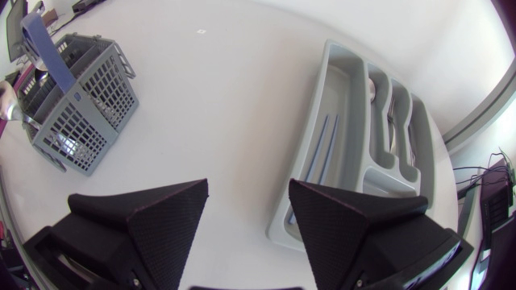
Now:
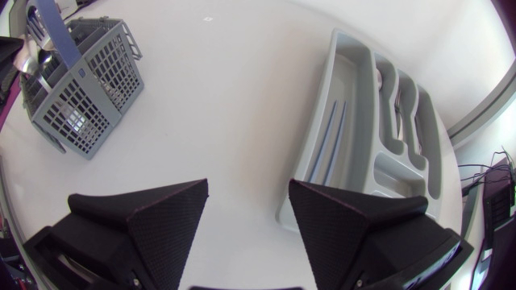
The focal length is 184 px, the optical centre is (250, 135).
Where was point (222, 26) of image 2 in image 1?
[216, 39]
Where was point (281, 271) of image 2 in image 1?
[273, 281]
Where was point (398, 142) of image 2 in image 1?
[389, 156]
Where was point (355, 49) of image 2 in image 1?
[348, 60]
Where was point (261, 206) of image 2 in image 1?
[253, 221]
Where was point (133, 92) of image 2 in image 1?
[128, 110]
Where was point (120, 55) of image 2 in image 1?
[114, 76]
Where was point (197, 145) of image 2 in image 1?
[191, 163]
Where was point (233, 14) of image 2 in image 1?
[226, 26]
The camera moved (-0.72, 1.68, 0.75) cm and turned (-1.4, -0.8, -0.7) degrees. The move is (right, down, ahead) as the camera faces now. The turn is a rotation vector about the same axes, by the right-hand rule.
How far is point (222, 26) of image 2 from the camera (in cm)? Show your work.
Same point in image 1: (216, 39)
Lens distortion: too large to triangulate
Estimated depth ≈ 33.5 cm
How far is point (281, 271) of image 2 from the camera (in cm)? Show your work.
Same point in image 1: (273, 281)
Lens distortion: too large to triangulate
Estimated depth ≈ 15.5 cm
